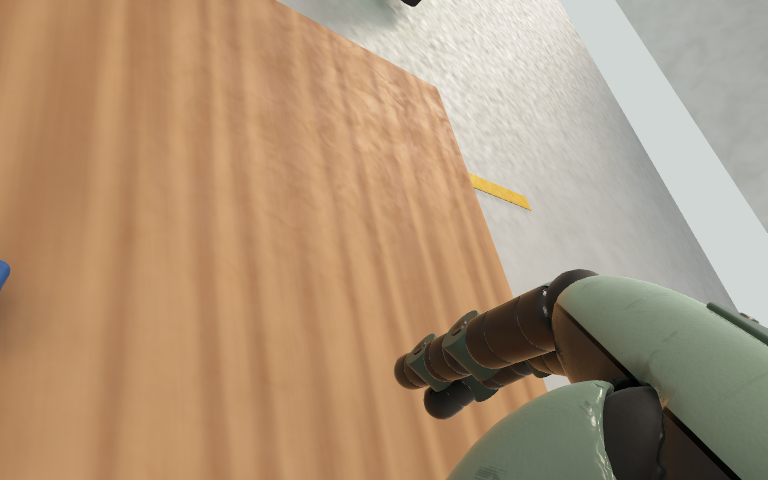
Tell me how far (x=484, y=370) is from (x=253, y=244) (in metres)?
0.356

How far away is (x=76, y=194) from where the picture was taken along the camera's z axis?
1.289 ft

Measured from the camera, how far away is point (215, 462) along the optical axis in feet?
1.181

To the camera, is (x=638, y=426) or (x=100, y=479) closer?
(x=638, y=426)

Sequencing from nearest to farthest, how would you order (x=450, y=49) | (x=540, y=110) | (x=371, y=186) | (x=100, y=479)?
(x=100, y=479) → (x=371, y=186) → (x=450, y=49) → (x=540, y=110)

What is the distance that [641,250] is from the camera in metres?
3.542

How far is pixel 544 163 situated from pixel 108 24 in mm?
2945

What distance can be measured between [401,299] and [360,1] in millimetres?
2440

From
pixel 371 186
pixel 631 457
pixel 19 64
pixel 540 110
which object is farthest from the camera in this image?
pixel 540 110

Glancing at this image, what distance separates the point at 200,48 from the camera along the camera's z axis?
0.563 meters

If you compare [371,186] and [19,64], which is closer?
[19,64]

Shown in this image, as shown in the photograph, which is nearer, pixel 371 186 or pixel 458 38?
pixel 371 186

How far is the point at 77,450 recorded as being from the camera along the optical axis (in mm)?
313

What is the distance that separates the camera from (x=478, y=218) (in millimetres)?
761

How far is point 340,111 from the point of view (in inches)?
26.50

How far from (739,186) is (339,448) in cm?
869.2

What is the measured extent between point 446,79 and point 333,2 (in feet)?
2.300

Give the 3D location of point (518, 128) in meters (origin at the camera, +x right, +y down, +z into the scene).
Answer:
(0.752, -0.623, 3.224)

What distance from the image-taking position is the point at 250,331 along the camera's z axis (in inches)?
16.87

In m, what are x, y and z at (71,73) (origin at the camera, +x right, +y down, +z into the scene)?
(-0.240, -0.128, 0.444)

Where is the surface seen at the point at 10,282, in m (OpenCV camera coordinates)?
(-0.217, 0.025, 0.336)

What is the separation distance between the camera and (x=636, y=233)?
3.655 meters

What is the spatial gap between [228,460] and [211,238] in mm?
168
